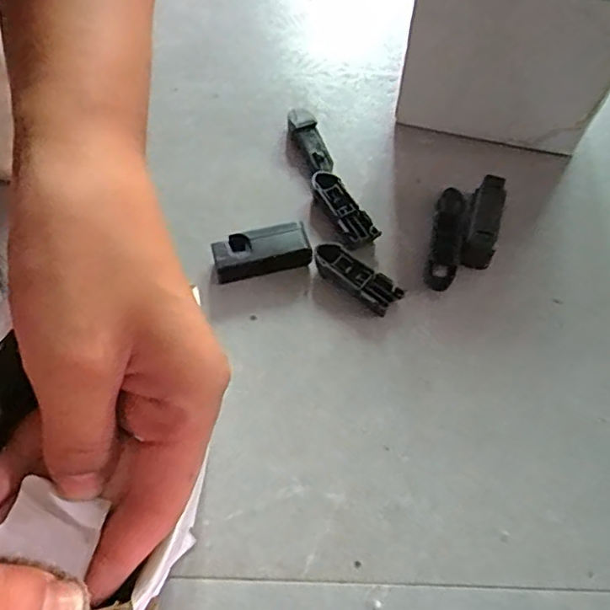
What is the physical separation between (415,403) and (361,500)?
6.1 cm

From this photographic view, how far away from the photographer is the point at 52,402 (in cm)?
17.1

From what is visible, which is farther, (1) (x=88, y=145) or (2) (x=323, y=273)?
(2) (x=323, y=273)

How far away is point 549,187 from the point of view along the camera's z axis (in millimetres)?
402

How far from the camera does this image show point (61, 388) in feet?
0.551

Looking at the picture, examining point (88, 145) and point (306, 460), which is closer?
point (88, 145)

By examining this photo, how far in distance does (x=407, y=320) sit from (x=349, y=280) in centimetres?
4.2

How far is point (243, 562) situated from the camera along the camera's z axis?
286 mm

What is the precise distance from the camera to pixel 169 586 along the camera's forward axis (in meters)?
0.279

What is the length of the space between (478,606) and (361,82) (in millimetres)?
355

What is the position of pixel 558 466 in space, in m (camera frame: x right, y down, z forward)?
(0.135, 0.086, 0.314)

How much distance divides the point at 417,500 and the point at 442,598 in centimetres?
4.6

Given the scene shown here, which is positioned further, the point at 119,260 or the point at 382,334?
the point at 382,334

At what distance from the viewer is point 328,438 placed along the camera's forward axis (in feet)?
1.037

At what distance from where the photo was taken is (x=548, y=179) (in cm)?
40.4

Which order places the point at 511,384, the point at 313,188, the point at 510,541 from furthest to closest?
the point at 313,188
the point at 511,384
the point at 510,541

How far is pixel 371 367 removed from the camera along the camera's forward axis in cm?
33.7

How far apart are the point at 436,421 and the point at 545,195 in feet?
0.596

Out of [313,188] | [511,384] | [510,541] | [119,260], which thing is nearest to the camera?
[119,260]

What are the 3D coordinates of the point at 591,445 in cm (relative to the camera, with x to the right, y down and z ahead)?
(15.4, 7.6, 31.8)

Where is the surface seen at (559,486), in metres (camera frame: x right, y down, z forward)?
(0.132, 0.095, 0.308)

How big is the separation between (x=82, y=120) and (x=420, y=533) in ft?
0.788

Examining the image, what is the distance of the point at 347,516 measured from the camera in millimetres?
298
